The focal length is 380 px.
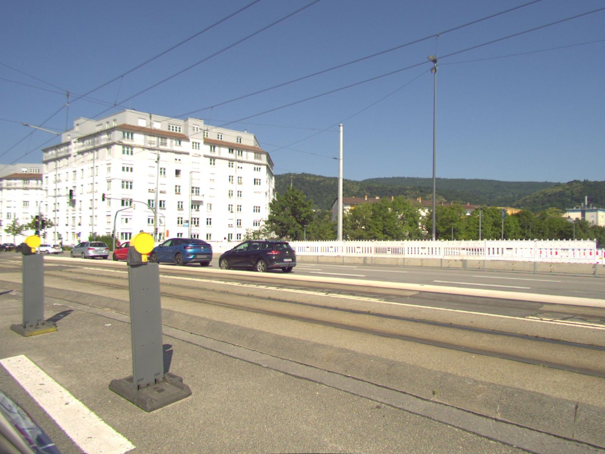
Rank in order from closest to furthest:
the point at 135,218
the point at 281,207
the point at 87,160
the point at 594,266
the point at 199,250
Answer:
the point at 594,266 < the point at 199,250 < the point at 281,207 < the point at 135,218 < the point at 87,160

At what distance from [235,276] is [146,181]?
58330 millimetres

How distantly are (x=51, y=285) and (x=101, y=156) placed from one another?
62.8m

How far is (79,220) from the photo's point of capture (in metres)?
70.8

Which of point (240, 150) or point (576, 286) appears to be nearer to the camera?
point (576, 286)

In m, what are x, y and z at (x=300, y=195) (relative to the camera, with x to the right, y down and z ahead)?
(-0.34, -5.17, 64.30)

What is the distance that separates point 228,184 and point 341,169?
5074cm

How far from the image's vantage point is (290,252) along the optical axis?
16351 millimetres

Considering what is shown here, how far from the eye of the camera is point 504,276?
1540 centimetres

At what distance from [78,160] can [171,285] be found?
73131mm

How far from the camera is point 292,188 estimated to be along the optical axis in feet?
201

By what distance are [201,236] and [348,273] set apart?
5842 cm

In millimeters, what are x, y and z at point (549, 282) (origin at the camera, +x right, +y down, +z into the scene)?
(8663, 1895, 12950)

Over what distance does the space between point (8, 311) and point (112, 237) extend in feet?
184

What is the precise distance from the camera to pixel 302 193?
64.3m

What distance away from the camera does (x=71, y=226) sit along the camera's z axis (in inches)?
2869

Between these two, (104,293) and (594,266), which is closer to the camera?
(104,293)

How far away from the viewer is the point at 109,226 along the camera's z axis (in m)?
64.2

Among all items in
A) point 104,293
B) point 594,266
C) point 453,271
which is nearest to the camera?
point 104,293

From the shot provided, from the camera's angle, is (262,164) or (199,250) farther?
(262,164)

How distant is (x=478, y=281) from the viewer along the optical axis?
1345 cm

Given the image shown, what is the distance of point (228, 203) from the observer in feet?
246

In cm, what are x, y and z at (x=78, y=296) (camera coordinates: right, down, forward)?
(-507, 154, 873)
